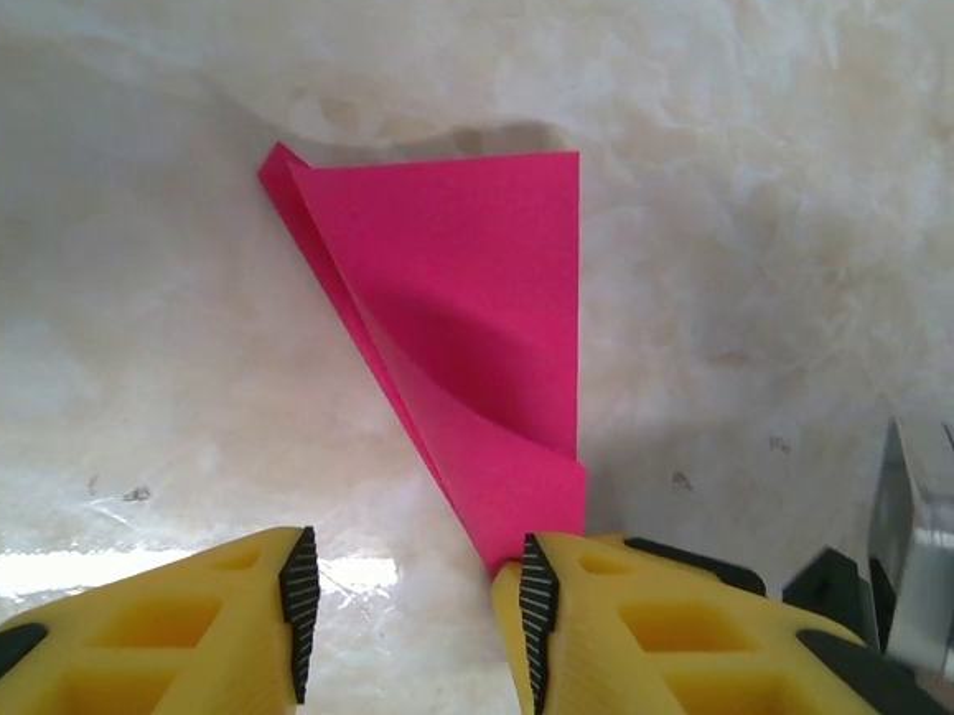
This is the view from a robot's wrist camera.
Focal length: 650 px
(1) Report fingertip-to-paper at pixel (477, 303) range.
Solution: 93 mm.
